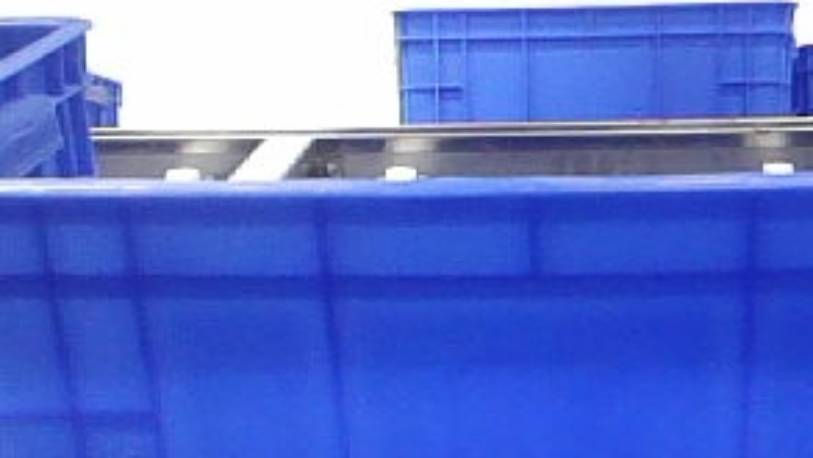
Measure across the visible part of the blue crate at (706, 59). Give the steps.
Actual span: about 38.6 cm
Edge pixels: (401, 68), (792, 58)
Apparent span = sqrt((792 - 401)^2 + (68 - 58)^2) = 391 px
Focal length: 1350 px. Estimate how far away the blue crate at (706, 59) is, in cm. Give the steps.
Distance = focal length * actual span / apparent span = 1350 * 38.6 / 391 = 133.3 cm
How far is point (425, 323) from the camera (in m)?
0.442
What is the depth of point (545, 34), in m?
1.338
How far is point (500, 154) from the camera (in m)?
1.041
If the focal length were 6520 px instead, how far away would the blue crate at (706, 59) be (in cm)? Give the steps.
Distance = focal length * actual span / apparent span = 6520 * 38.6 / 391 = 643.7 cm
